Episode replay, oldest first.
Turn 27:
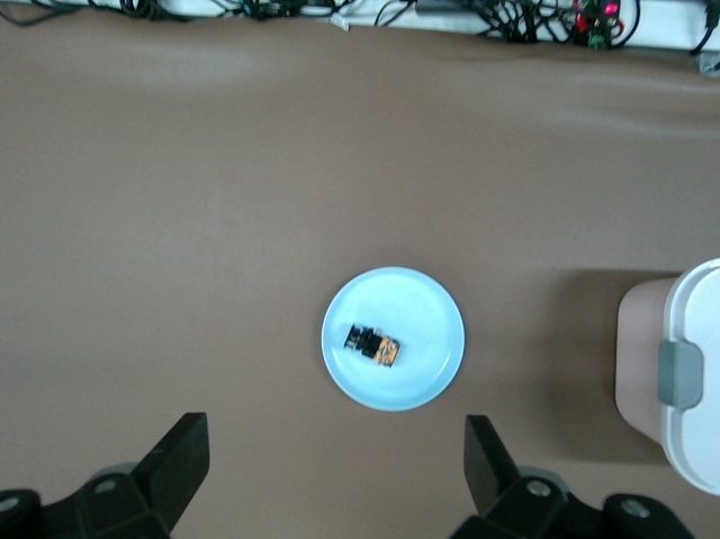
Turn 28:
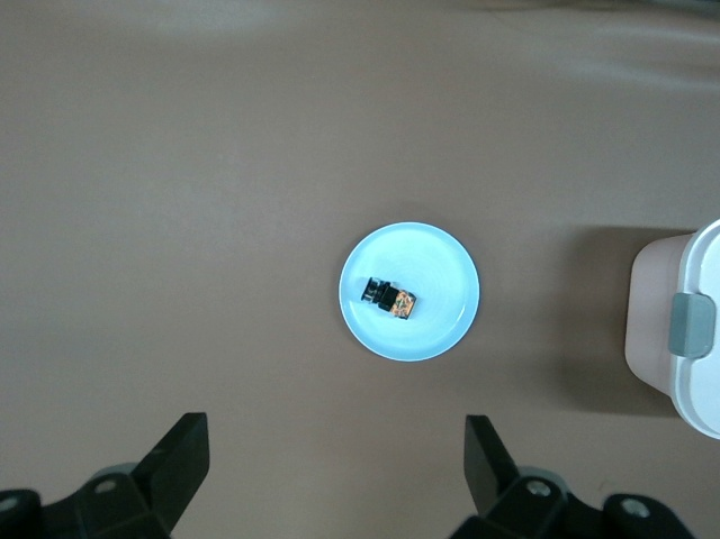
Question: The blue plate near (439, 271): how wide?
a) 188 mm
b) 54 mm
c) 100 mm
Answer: a

